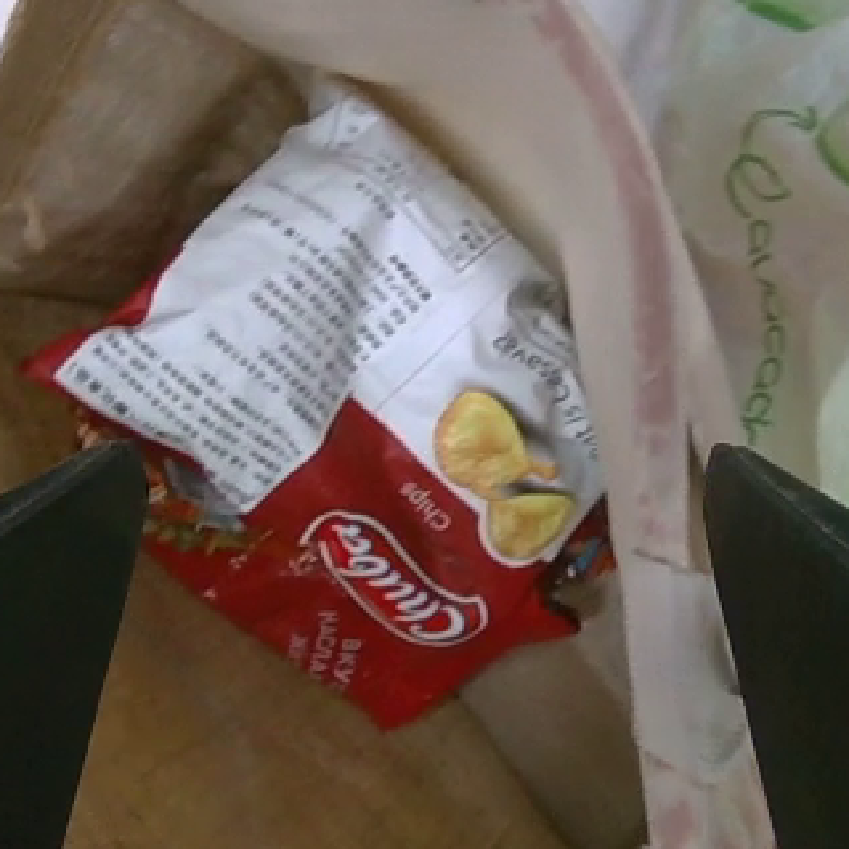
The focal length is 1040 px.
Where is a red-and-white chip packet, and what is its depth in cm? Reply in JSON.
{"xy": [346, 375], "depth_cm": 33.1}
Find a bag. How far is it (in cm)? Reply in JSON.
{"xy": [250, 821], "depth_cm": 34.1}
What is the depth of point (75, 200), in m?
0.295
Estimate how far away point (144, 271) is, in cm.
37.9
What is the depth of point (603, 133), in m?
0.237
